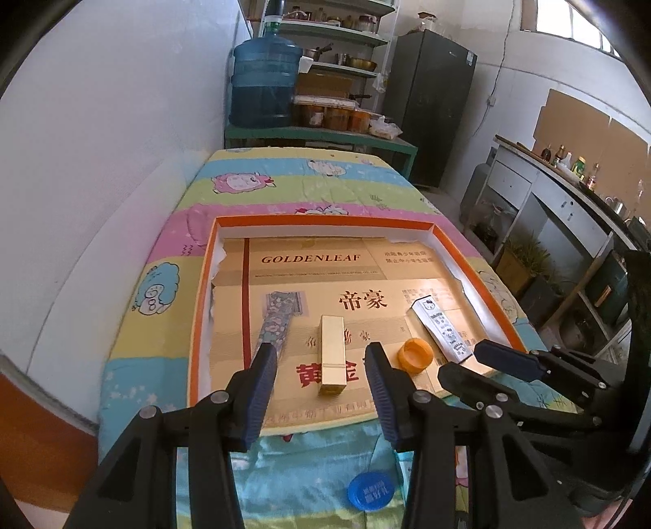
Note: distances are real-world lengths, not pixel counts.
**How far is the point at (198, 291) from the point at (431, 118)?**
218.4 cm

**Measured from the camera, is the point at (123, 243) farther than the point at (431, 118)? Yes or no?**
No

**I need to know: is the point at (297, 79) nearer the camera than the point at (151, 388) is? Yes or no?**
No

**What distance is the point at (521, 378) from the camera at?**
12.2 cm

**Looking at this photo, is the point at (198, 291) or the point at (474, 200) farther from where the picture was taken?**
The point at (474, 200)

